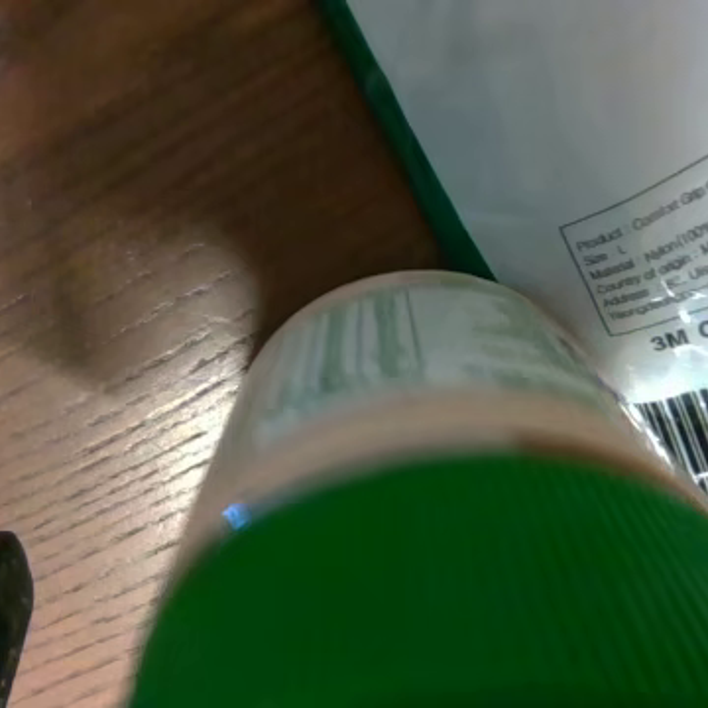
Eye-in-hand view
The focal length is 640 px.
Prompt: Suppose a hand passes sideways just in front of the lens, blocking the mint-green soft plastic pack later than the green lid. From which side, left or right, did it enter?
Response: left

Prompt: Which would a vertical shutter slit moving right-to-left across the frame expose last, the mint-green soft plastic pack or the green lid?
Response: the green lid

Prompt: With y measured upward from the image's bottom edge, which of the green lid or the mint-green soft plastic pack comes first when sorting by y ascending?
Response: the green lid

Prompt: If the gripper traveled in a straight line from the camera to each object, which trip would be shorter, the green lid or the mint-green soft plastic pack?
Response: the green lid

